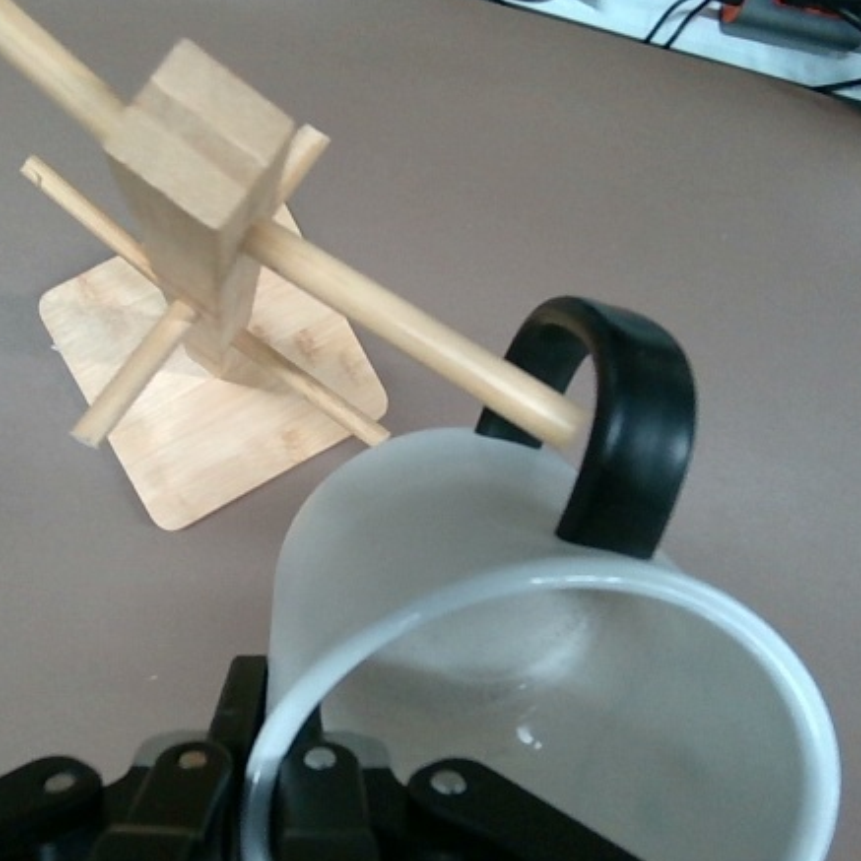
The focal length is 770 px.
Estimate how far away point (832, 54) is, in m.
0.527
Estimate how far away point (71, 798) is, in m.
0.107
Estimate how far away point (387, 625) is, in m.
0.109
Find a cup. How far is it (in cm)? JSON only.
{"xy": [633, 686], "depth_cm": 16.5}
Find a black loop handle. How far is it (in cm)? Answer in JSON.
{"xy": [633, 471], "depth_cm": 10.5}
